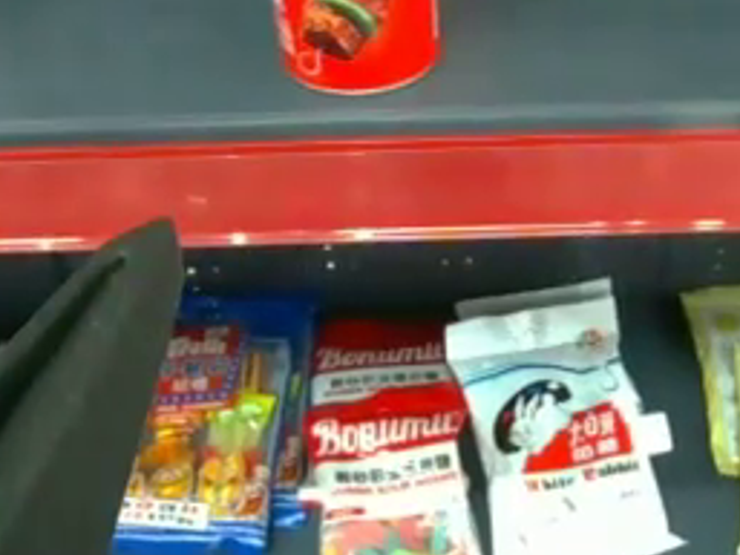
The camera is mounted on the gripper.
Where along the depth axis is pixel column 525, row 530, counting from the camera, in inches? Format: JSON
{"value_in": 27.2}
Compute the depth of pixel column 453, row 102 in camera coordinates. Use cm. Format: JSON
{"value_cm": 37.6}
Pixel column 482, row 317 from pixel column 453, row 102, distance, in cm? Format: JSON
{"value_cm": 44.6}
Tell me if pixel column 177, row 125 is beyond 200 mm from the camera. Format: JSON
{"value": true}
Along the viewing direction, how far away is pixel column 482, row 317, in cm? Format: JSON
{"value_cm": 80.5}
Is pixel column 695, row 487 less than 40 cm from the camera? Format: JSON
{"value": false}
